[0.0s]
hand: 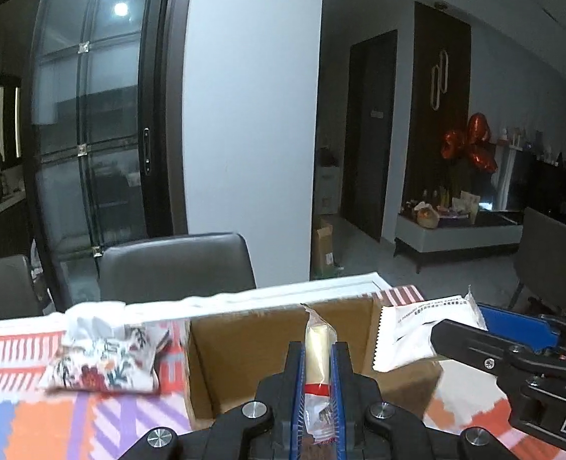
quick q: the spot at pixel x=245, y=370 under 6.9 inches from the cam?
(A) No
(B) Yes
(A)
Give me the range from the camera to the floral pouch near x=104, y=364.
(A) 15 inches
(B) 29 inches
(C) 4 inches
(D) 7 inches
(A)
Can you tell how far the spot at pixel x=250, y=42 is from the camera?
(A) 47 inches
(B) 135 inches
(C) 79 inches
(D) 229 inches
(A)
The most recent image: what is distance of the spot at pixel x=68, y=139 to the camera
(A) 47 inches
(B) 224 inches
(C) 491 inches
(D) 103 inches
(A)
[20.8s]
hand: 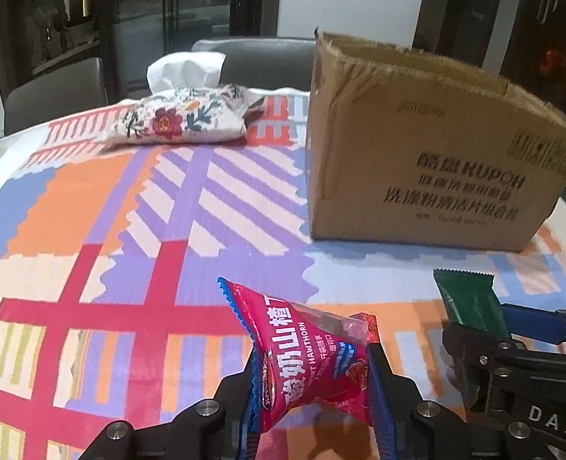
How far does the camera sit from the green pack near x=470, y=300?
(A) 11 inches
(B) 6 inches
(B)
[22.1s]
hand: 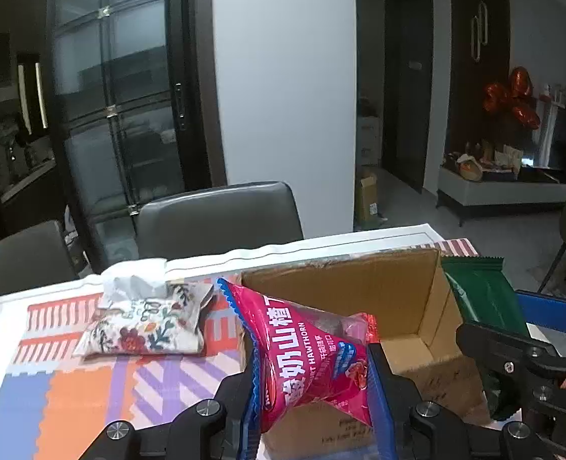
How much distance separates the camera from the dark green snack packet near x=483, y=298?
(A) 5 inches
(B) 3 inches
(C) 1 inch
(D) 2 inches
(A)
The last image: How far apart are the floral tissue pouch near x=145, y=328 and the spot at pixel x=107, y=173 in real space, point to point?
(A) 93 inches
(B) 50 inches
(B)
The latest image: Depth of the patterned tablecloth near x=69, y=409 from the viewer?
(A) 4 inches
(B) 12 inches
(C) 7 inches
(B)
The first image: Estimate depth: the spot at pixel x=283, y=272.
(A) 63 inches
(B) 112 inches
(A)
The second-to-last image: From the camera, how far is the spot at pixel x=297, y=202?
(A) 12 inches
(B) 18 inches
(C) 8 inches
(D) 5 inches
(A)
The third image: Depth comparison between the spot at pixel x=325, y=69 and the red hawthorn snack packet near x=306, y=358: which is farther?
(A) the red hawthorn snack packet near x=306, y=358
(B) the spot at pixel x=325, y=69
(B)
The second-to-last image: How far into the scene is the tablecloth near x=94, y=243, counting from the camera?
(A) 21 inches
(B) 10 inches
(B)
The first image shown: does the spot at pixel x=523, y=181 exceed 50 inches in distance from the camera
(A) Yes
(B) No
(A)
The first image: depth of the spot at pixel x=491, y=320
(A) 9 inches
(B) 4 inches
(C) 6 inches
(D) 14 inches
(C)
